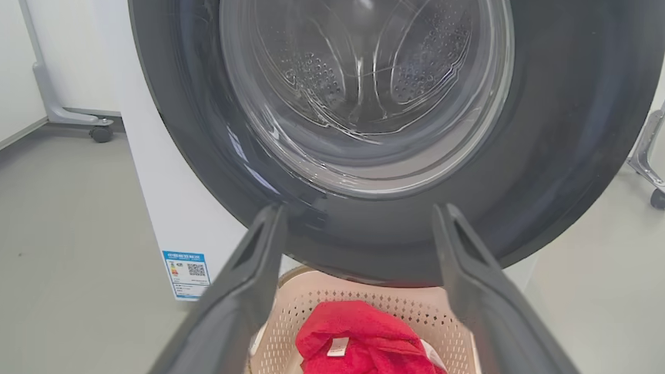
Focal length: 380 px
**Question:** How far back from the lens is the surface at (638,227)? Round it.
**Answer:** Looks like 102 cm.

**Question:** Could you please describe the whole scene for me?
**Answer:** A white front-loading machine with a wide dark round rim and a metal drum stands in a bright room with a grey floor. In front of it is a light-coloured perforated basket holding a red cloth item with a white tag. Two dark gripper fingers reach in from the bottom of the view.

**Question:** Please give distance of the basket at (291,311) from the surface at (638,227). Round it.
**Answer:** Somewhere around 106 cm.

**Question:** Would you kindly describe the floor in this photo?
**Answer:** A smooth, plain grey floor

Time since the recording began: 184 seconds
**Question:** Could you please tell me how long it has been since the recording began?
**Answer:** It has been 184 seconds since the recording began.

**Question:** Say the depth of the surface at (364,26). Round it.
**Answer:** About 44 cm from the camera.

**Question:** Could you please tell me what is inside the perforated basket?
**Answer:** A red cloth item

